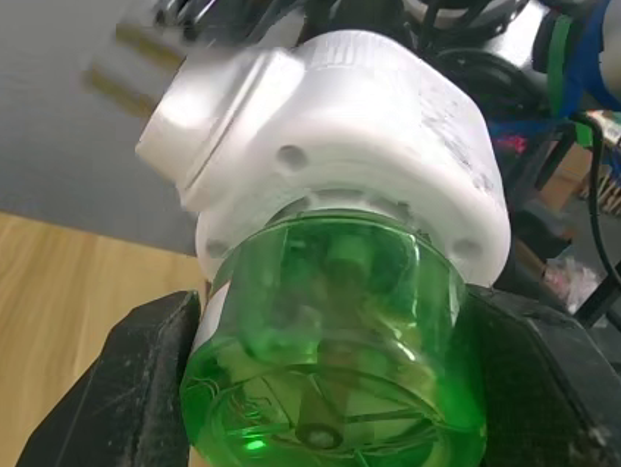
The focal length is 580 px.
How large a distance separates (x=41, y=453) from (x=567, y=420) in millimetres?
57

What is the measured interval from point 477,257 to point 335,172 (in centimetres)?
3.0

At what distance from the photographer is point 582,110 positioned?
0.937 ft

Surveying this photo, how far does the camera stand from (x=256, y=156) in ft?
0.32

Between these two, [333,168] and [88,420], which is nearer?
[88,420]

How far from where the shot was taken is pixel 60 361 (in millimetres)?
396

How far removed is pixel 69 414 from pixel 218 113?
2.26 inches

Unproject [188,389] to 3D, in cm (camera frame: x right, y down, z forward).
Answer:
(-1.7, 2.1, 7.8)

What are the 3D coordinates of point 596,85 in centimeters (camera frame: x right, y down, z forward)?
(13.2, -6.8, 27.4)

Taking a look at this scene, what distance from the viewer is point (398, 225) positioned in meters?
0.09

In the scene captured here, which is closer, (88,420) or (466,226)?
(88,420)

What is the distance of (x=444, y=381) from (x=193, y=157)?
5.7cm

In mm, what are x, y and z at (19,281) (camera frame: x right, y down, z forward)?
(-232, 38, 446)

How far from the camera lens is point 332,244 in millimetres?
89

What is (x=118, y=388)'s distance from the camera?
65 millimetres

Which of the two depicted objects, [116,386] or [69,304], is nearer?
[116,386]

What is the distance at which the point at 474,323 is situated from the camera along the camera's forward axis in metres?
0.08

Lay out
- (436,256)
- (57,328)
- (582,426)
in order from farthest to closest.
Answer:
(57,328)
(436,256)
(582,426)

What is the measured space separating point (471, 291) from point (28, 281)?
0.44 metres

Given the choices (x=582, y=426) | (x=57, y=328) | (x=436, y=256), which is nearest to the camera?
(x=582, y=426)

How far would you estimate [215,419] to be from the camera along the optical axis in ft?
0.26

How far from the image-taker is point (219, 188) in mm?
101
